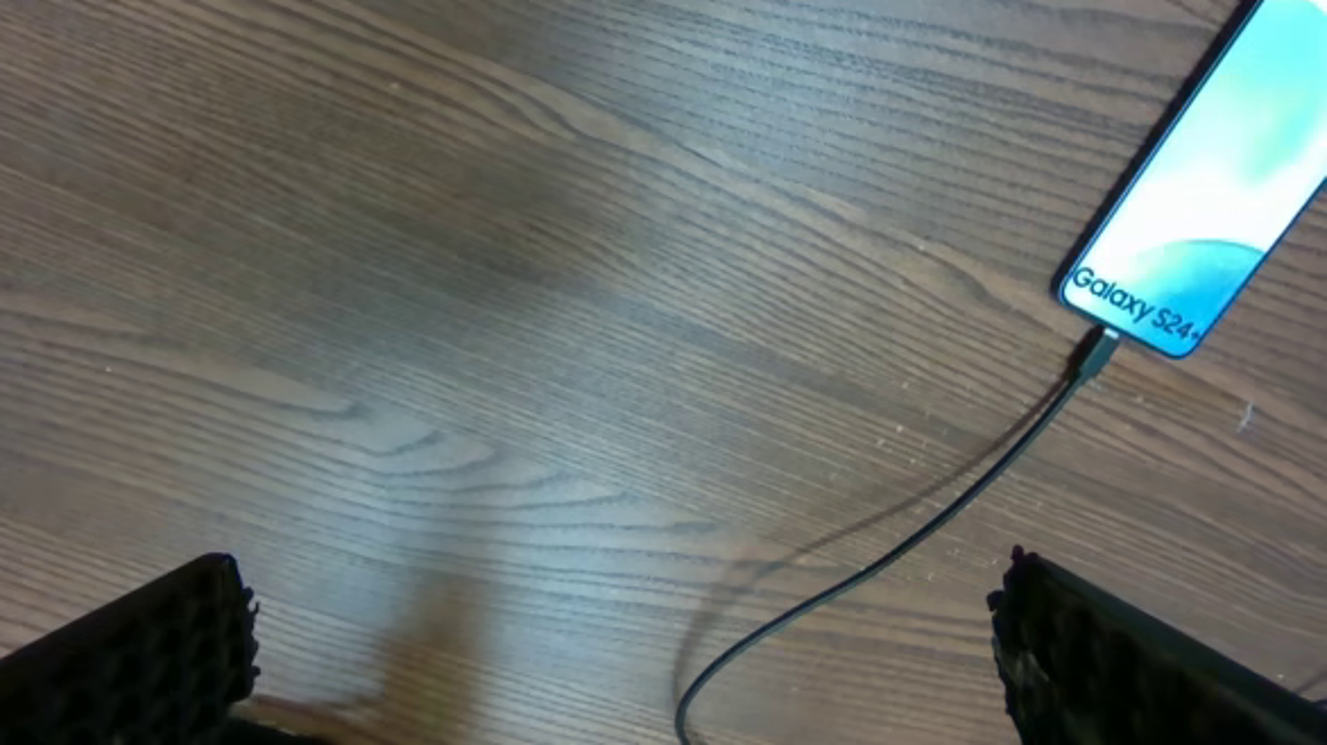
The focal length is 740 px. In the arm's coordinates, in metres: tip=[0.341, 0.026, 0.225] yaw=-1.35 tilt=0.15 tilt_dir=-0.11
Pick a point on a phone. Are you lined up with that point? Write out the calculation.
Phone: at (1214, 193)
Where the gripper would land: (574, 249)
Error right in the picture ≈ 0.272 m
Error up in the picture ≈ 0.028 m
Picture right, in the arm's axes = (cos(yaw), sin(yaw)) = (cos(-1.35), sin(-1.35)) = (0.219, -0.976)
Picture up, in the arm's axes = (-sin(yaw), cos(yaw)) = (0.976, 0.219)
Move = error right × picture right + error up × picture up = 0.272 × (0.219, -0.976) + 0.028 × (0.976, 0.219) = (0.087, -0.259) m
New position = tip + move = (0.341, 0.026) + (0.087, -0.259) = (0.428, -0.233) m
Length of the move = √(0.087² + (-0.259)²) = 0.273 m
Lined up (within 0.02 m)? 0.273 ≥ 0.02, so no
